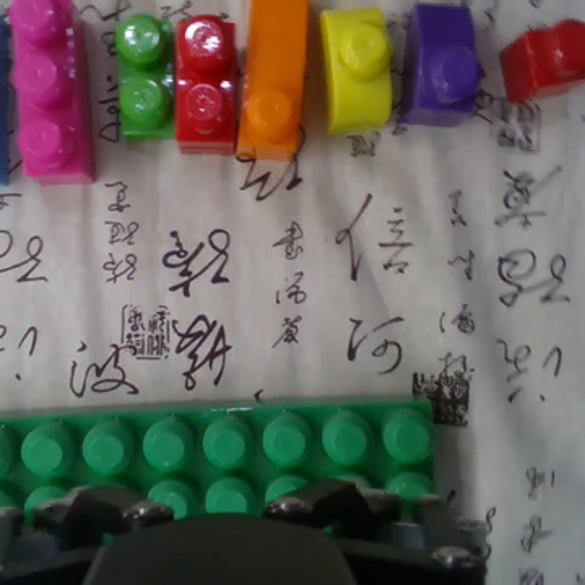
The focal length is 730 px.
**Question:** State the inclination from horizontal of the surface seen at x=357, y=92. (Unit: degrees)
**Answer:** ~36°

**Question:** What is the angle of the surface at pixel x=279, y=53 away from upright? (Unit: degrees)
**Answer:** ~76°

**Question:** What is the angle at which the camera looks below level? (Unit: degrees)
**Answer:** ~85°

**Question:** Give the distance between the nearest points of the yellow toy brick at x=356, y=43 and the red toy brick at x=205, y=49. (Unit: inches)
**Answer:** ~1.9 inches

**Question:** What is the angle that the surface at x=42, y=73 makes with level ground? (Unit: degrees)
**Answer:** ~5°

